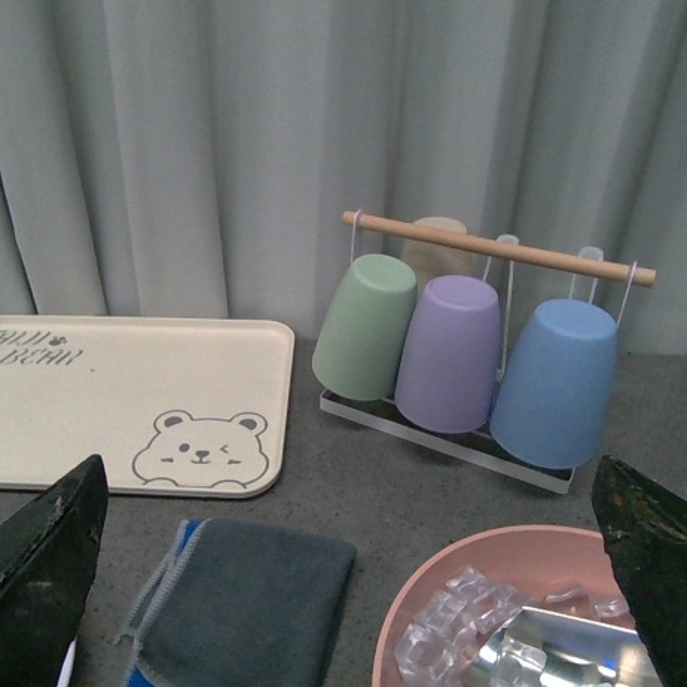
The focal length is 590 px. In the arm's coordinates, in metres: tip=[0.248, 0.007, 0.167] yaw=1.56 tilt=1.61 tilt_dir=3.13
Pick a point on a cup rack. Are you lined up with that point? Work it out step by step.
Cup rack: at (509, 250)
Spot straight below the gripper: below the image
Error right in the image: about 0.168 m
Error up in the image: about 0.389 m
Image right, in the arm's axes = (cos(yaw), sin(yaw)) = (cos(1.56), sin(1.56)) = (0.011, 1.000)
Image up, in the arm's axes = (-sin(yaw), cos(yaw)) = (-1.000, 0.011)
Move = error right * image right + error up * image up = 0.168 * (0.011, 1.000) + 0.389 * (-1.000, 0.011) = (-0.387, 0.172) m
New position = tip + move = (0.248, 0.007) + (-0.387, 0.172) = (-0.139, 0.179) m
Distance to move = sqrt((-0.387)^2 + 0.172^2) = 0.424 m
Lined up (within 0.02 m)? 0.424 >= 0.02, so no
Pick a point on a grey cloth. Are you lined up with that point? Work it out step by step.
Grey cloth: at (244, 604)
Spot straight below the gripper: below the image
Error right in the image: about -0.046 m
Error up in the image: about 0.179 m
Image right, in the arm's axes = (cos(yaw), sin(yaw)) = (cos(1.56), sin(1.56)) = (0.011, 1.000)
Image up, in the arm's axes = (-sin(yaw), cos(yaw)) = (-1.000, 0.011)
Move = error right * image right + error up * image up = -0.046 * (0.011, 1.000) + 0.179 * (-1.000, 0.011) = (-0.180, -0.044) m
New position = tip + move = (0.248, 0.007) + (-0.180, -0.044) = (0.068, -0.037) m
Distance to move = sqrt((-0.180)^2 + (-0.044)^2) = 0.185 m
Lined up (within 0.02 m)? 0.185 >= 0.02, so no
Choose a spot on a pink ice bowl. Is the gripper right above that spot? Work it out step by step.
Pink ice bowl: at (420, 591)
Spot straight below the gripper: below the image
Error right in the image: about 0.055 m
Error up in the image: about 0.137 m
Image right, in the arm's axes = (cos(yaw), sin(yaw)) = (cos(1.56), sin(1.56)) = (0.011, 1.000)
Image up, in the arm's axes = (-sin(yaw), cos(yaw)) = (-1.000, 0.011)
Move = error right * image right + error up * image up = 0.055 * (0.011, 1.000) + 0.137 * (-1.000, 0.011) = (-0.136, 0.057) m
New position = tip + move = (0.248, 0.007) + (-0.136, 0.057) = (0.112, 0.064) m
Distance to move = sqrt((-0.136)^2 + 0.057^2) = 0.147 m
Lined up (within 0.02 m)? 0.147 >= 0.02, so no
